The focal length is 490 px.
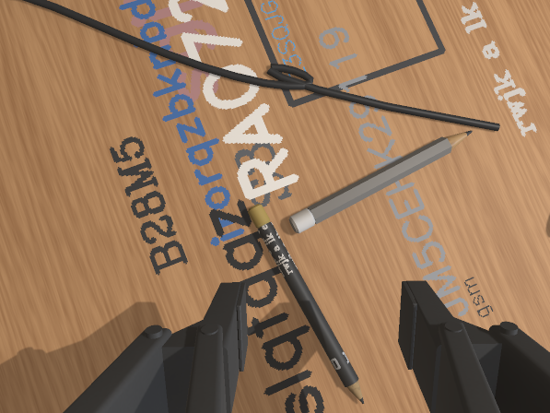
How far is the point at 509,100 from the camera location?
24.5 cm

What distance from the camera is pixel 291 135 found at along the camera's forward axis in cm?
23.4

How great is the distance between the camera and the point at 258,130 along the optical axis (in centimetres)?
23.4

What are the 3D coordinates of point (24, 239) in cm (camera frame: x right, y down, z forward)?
(-10.9, 1.4, 21.9)

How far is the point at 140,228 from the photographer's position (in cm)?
22.3

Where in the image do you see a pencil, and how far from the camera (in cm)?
(374, 182), 22.5 cm

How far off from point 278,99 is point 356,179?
54 mm

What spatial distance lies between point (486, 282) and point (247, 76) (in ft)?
0.491

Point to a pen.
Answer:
(306,300)

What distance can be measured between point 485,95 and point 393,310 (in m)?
0.118

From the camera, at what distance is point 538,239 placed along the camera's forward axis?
23.4 centimetres

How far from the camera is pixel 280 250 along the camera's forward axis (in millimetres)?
218

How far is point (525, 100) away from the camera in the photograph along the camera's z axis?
245 millimetres

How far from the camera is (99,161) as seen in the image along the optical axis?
226mm

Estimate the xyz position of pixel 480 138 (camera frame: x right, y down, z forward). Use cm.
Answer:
(10.2, -3.4, 24.0)

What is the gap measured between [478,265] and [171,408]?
0.519 ft
